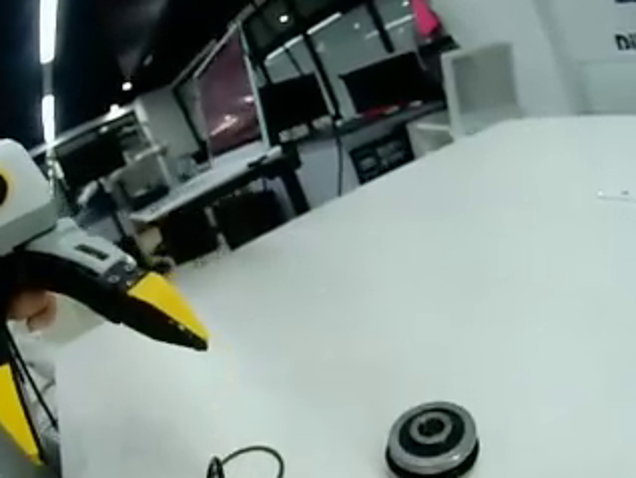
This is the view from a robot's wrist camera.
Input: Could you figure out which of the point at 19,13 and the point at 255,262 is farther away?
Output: the point at 19,13
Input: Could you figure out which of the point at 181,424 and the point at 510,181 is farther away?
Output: the point at 510,181
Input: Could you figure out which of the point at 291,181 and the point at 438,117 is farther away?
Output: the point at 438,117
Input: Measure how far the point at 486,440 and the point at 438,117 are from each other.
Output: approximately 1.994 m
